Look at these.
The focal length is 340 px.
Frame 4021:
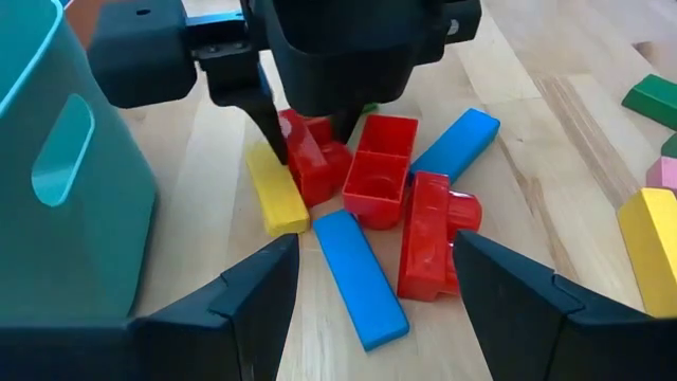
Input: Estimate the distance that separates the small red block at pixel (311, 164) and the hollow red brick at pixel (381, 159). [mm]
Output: About 43 mm.
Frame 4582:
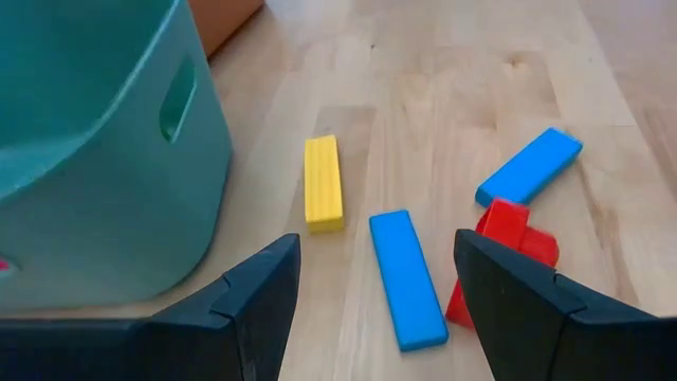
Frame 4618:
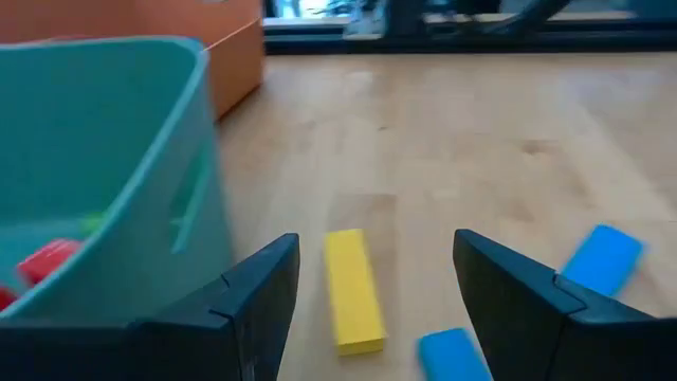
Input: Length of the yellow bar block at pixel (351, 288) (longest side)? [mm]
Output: I make the yellow bar block at pixel (351, 288) about 72 mm.
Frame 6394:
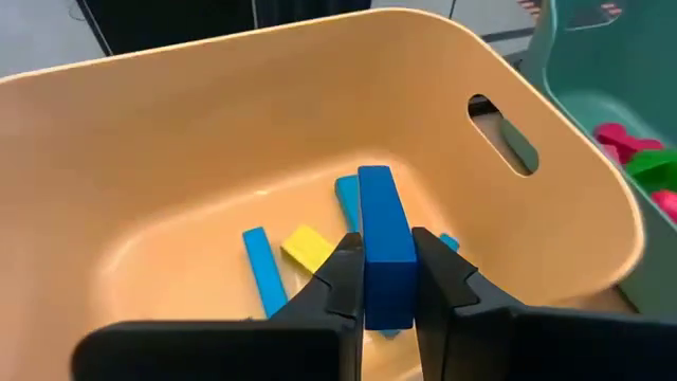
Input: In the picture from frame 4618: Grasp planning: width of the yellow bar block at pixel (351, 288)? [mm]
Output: 25 mm
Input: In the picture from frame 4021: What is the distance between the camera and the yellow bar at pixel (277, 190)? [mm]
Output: Around 217 mm.
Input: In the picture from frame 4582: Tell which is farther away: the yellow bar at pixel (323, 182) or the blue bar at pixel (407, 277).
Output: The yellow bar is the farther one.
